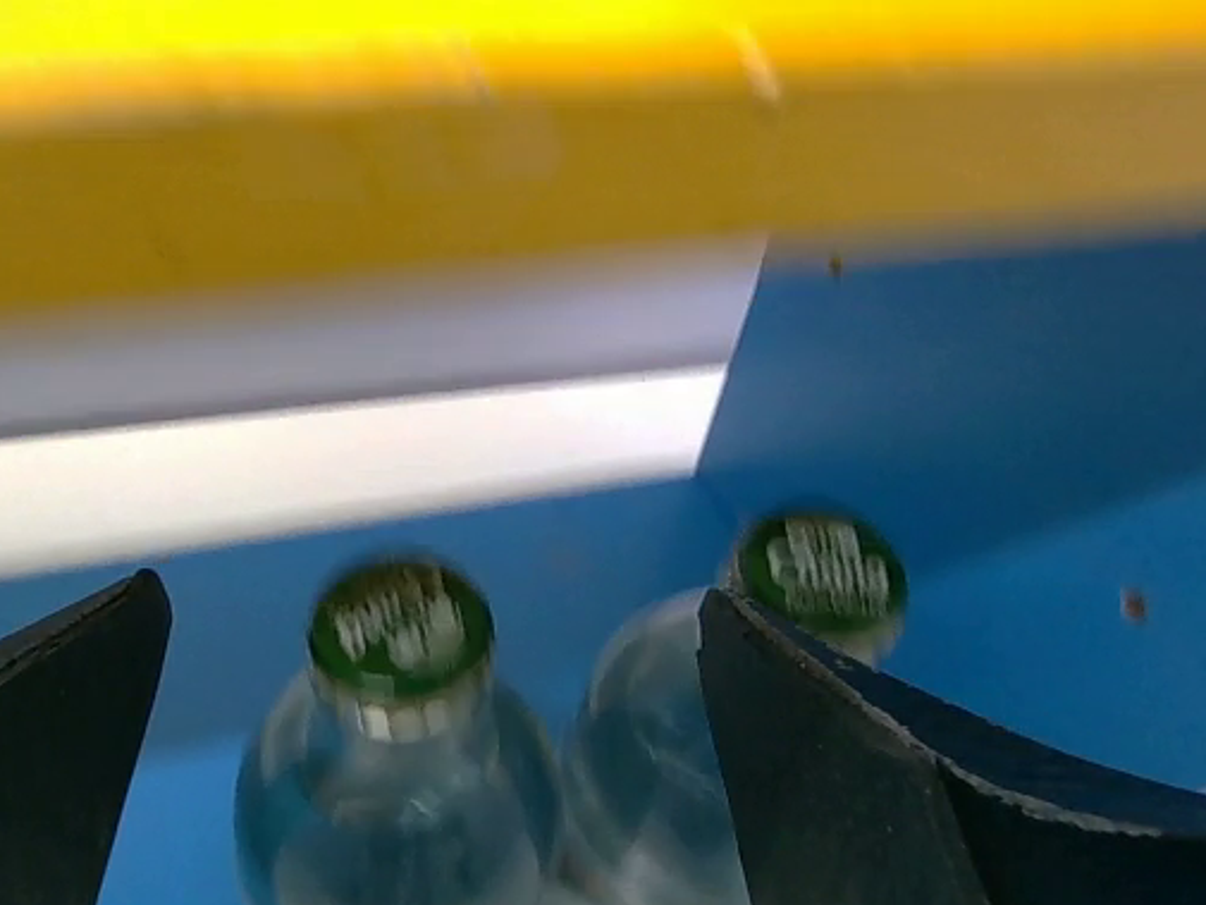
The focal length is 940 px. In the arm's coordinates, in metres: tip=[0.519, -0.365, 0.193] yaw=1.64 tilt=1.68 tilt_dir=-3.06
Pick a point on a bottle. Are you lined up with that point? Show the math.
Bottle: at (400, 796)
Where the gripper would land if lowered vertically: (429, 604)
Gap right in the image ≈ -0.004 m
Gap up in the image ≈ -0.022 m
Image right, in the arm's axes = (cos(yaw), sin(yaw)) = (cos(1.64), sin(1.64)) = (-0.069, 0.998)
Image up, in the arm's axes = (-sin(yaw), cos(yaw)) = (-0.998, -0.069)
Move = gap right * image right + gap up * image up = -0.004 * (-0.069, 0.998) + (-0.022) * (-0.998, -0.069) = (0.022, -0.002) m
New position = tip + move = (0.519, -0.365) + (0.022, -0.002) = (0.541, -0.367) m
Length of the move = sqrt(0.022^2 + (-0.002)^2) = 0.022 m
Lined up (within 0.02 m)? 0.022 >= 0.02, so no
